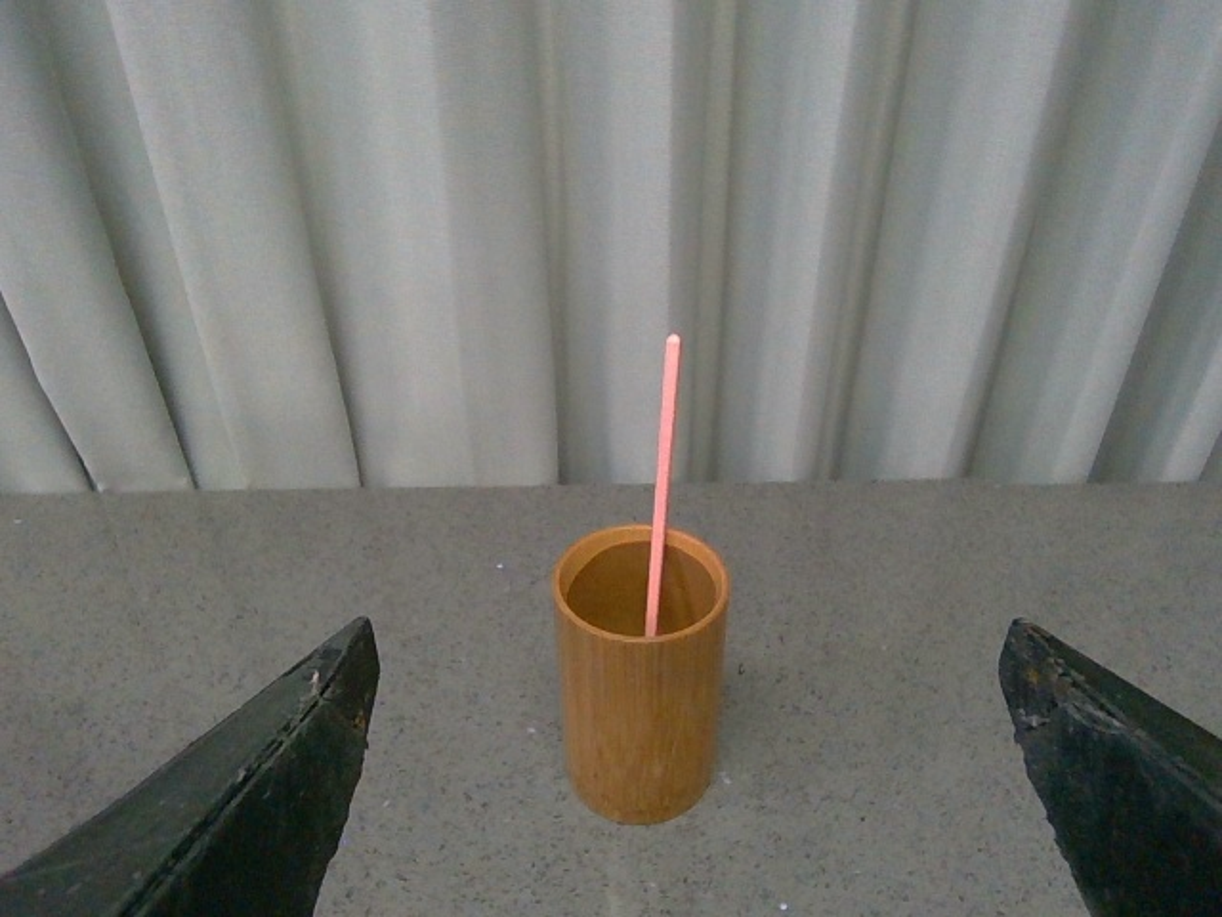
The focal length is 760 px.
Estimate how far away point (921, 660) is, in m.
0.473
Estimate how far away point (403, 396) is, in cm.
61.5
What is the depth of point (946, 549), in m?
0.570
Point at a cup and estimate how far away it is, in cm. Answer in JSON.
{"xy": [638, 696], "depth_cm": 32.6}
